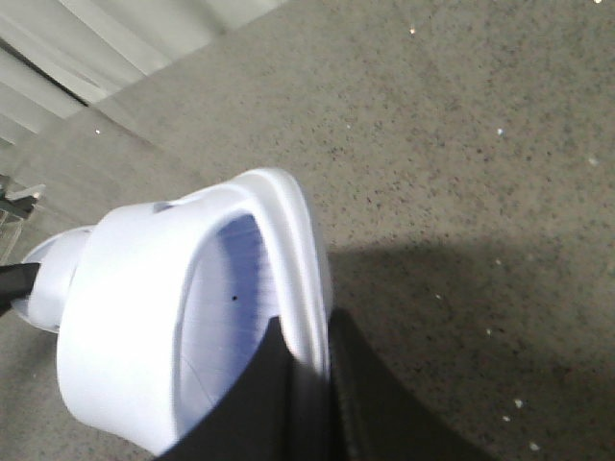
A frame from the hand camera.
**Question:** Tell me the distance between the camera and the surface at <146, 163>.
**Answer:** 0.629 metres.

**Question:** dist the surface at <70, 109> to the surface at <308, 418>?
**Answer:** 1.049 metres.

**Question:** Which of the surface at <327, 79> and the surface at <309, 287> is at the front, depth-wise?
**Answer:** The surface at <309, 287>.

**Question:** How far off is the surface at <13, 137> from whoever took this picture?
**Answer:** 1.162 metres.

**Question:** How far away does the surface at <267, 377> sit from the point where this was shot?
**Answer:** 0.083 metres.

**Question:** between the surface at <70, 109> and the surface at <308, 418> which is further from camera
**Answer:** The surface at <70, 109>.

